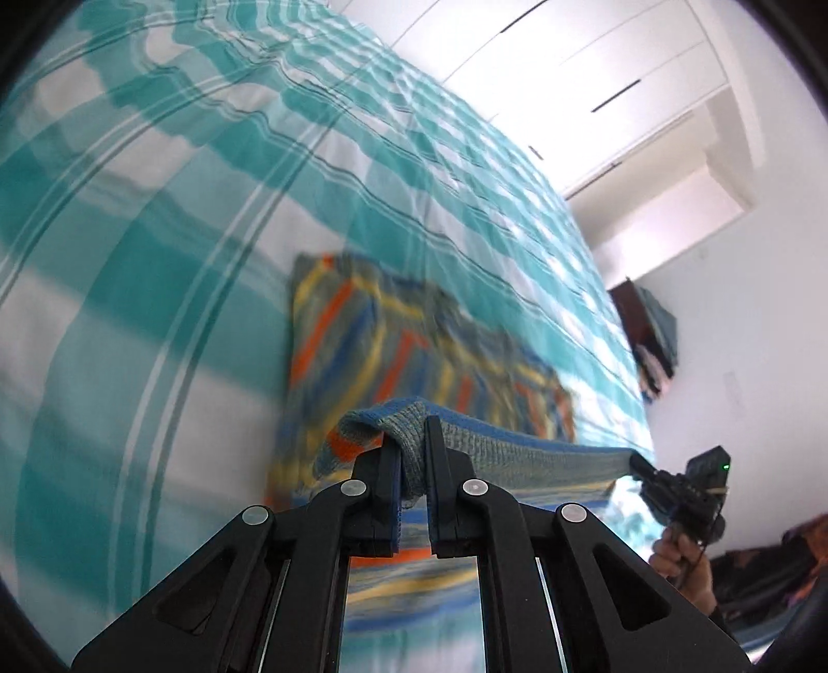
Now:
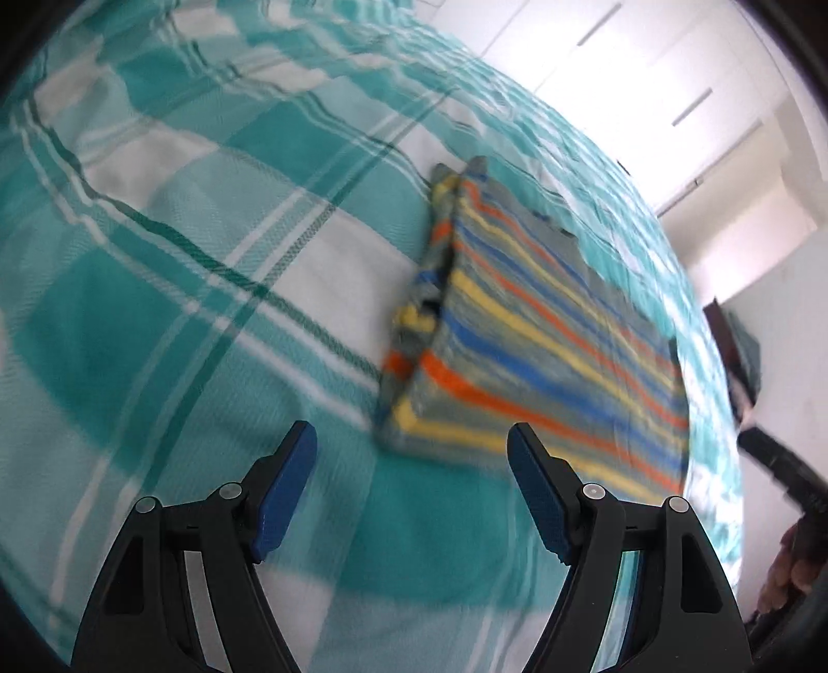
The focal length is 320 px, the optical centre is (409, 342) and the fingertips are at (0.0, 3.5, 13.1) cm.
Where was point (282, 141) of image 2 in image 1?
[139, 281]
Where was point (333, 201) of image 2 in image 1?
[195, 353]
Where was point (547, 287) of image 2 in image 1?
[414, 382]
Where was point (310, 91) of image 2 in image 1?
[162, 189]
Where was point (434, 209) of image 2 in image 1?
[294, 327]
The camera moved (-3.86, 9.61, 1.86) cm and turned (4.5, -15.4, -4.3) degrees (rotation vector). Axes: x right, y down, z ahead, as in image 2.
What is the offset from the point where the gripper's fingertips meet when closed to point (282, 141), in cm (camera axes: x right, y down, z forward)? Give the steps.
Same point in image 1: (139, 281)
Lens distortion: too large to triangulate
Depth ≈ 16.6 cm
Right of the camera ≈ -8.3 cm
Down from the camera ≈ -13.1 cm
From the fingertips = (right, down, depth) − fingertips = (-8.3, -13.1, 16.6) − (0.0, 3.5, 13.1) = (-8.3, -16.6, 3.5) cm
Between the fingers? no
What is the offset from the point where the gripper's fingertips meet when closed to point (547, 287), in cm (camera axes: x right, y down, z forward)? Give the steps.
Same point in image 1: (414, 382)
Lens distortion: small
Without the rotation = (414, 382) rotated by (-4.5, 15.4, 4.3) degrees = (499, 414)
Shift in y = 414 − 287 = 127 px
Pixels from centre = 414 − 342 = 72 px
Depth = (focal length × move down − pixels from centre × move ahead) / shift = (320 × 9.61 − 72 × 1.86) / 127 = (3075.2 − 133.92) / 127 = 2941.28 / 127 = 23.2 cm
Right of the camera ≈ 10.9 cm
Down from the camera ≈ -4.3 cm
From the fingertips = (right, down, depth) − fingertips = (10.9, -4.3, 23.2) − (0.0, 3.5, 13.1) = (10.9, -7.8, 10.1) cm
Between the fingers? no
